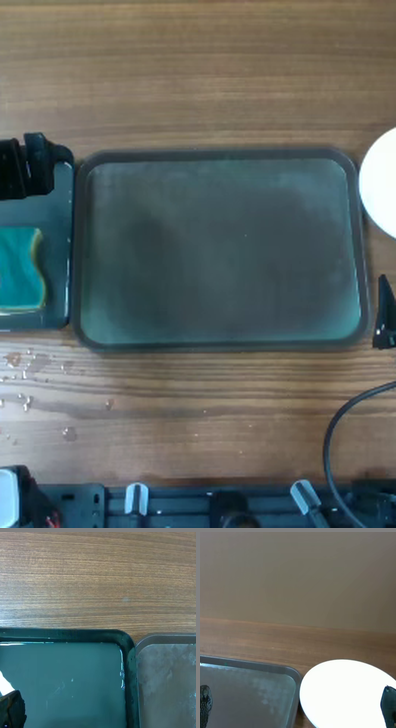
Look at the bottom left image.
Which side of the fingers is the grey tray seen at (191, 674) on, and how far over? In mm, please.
110 mm to the right, roughly.
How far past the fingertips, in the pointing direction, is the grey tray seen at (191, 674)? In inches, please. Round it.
Roughly 6 in ahead of the tips.
